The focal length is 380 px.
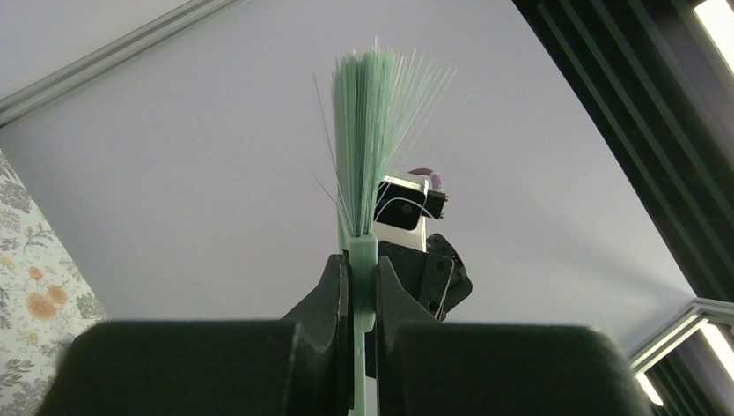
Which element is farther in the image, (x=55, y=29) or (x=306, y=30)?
(x=306, y=30)

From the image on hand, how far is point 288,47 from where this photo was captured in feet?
2.384

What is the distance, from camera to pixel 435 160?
725mm

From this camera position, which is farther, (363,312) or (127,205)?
(127,205)

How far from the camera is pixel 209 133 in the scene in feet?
2.299

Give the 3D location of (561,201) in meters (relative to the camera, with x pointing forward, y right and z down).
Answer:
(0.753, 0.391, -0.013)

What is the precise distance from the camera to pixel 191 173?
27.28 inches

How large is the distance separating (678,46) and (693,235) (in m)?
0.953

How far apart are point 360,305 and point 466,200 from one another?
25.20 inches

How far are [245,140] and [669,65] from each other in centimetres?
189.0

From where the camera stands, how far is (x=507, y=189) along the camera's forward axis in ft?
2.430

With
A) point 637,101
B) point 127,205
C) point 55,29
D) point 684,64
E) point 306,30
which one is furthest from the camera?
point 637,101

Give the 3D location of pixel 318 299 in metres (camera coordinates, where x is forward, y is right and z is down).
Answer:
(0.096, -0.012, 0.023)

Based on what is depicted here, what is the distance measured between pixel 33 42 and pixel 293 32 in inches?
15.99

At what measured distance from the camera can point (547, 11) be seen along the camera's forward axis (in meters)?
1.952

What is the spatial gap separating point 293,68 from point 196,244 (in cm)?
37.6

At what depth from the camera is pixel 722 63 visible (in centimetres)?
151.9

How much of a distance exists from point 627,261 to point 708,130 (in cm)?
140.2

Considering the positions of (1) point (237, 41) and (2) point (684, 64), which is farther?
(2) point (684, 64)

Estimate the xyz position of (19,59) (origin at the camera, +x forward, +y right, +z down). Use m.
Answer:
(0.589, -0.540, -0.231)

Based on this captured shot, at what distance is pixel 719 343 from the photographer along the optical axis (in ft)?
7.604

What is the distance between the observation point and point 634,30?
1.683m

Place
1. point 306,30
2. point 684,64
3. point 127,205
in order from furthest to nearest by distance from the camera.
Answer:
point 684,64 → point 306,30 → point 127,205
